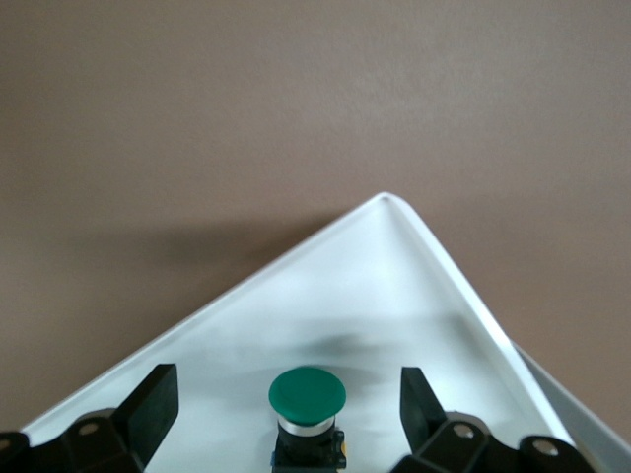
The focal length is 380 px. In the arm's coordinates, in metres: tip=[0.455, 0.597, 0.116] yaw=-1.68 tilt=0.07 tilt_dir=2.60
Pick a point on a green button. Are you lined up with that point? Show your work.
Green button: at (308, 394)
Where the gripper would land: (298, 340)
Gap right in the picture ≈ 0.005 m
Gap up in the picture ≈ -0.022 m
Picture right, in the arm's axes = (cos(yaw), sin(yaw)) = (cos(-1.68), sin(-1.68)) = (-0.109, -0.994)
Picture up, in the arm's axes = (-sin(yaw), cos(yaw)) = (0.994, -0.109)
Move = gap right · picture right + gap up · picture up = 0.005 · (-0.109, -0.994) + (-0.022) · (0.994, -0.109) = (-0.022, -0.003) m
Goal = tip + move = (0.455, 0.597) + (-0.022, -0.003) = (0.433, 0.594) m
Distance to move = √((-0.022)² + (-0.003)²) = 0.022 m
Lined up (within 0.02 m)? 0.022 ≥ 0.02, so no
